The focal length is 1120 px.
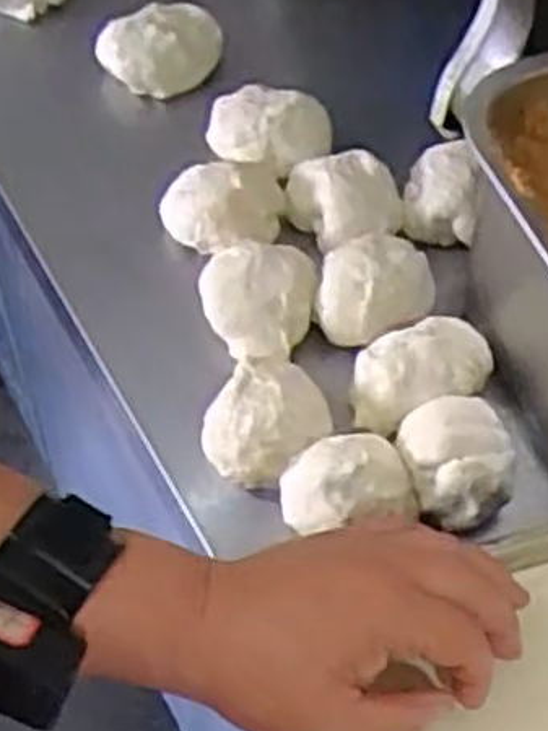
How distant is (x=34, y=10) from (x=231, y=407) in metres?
0.38

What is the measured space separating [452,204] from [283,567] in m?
0.37

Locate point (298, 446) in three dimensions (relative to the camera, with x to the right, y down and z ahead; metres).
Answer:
(0.014, 0.045, 0.618)

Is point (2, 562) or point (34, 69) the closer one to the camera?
point (2, 562)

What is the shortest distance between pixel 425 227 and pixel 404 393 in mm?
137

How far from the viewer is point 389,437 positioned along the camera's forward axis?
2.110 ft

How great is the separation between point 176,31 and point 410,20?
0.17 metres

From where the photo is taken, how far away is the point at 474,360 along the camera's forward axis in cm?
65.4

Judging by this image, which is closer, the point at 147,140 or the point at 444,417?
the point at 444,417

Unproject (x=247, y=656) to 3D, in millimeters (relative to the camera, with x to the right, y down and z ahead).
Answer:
(-9, 103, 387)

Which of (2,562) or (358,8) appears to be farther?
(358,8)

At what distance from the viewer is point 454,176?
0.72 meters

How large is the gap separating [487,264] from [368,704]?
37.2cm

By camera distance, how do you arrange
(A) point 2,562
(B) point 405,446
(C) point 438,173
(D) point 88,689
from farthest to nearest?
1. (D) point 88,689
2. (C) point 438,173
3. (B) point 405,446
4. (A) point 2,562

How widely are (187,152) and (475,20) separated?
0.20 m

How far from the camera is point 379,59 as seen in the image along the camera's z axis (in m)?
0.84

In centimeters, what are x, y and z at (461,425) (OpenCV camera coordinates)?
(10.4, 3.4, 62.2)

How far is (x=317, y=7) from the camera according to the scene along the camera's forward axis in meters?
0.88

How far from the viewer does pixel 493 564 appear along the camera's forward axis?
450 millimetres

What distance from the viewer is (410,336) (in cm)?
65.7

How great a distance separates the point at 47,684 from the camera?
353 millimetres

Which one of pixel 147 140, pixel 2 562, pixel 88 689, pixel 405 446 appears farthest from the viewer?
pixel 88 689

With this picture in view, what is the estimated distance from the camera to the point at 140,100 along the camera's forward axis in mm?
809
